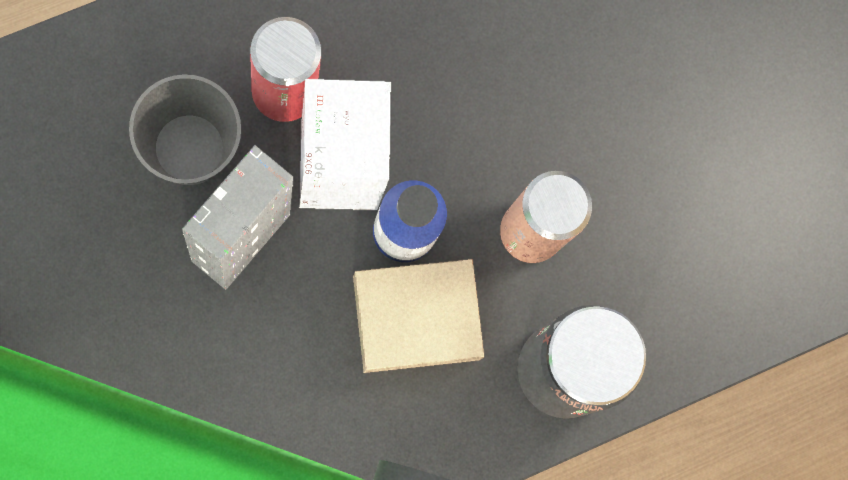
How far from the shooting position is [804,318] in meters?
1.444

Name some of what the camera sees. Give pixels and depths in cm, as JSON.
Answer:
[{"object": "cup", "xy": [185, 129], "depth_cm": 141.6}, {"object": "can", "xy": [283, 66], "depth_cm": 129.9}]

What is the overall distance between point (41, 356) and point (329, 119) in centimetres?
31.1

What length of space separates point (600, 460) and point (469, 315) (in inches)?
35.61

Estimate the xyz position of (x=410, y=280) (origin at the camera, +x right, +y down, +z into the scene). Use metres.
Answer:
(-0.011, 0.032, 1.384)

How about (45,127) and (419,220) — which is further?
(45,127)

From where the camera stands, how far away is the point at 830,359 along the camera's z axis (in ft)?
7.502

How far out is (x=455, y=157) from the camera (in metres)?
1.437

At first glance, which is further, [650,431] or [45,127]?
[650,431]

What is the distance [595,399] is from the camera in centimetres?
127.0

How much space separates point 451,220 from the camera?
142.9 cm

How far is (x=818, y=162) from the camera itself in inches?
57.68

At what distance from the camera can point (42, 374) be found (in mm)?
870

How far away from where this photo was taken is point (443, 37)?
57.16 inches

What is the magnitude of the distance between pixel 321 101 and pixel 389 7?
19.0cm

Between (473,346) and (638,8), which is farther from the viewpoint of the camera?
(638,8)

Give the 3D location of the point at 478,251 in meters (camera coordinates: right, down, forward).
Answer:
(0.045, 0.009, 1.427)

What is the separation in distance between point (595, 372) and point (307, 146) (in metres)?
0.270
